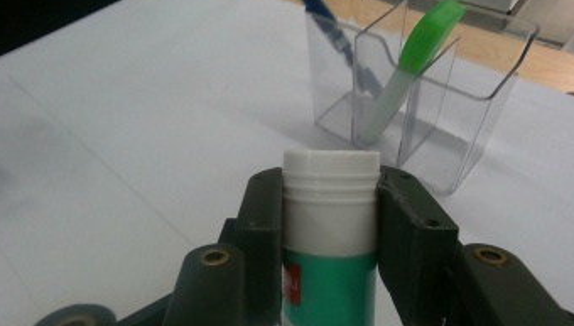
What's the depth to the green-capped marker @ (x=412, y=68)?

21.8 centimetres

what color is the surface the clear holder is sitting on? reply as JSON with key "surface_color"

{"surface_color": "white"}

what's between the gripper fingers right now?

A cylindrical container with a white top and a green lower part.

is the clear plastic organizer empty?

No, there are items standing in it.

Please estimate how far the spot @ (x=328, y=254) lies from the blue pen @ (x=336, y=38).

17.9 centimetres

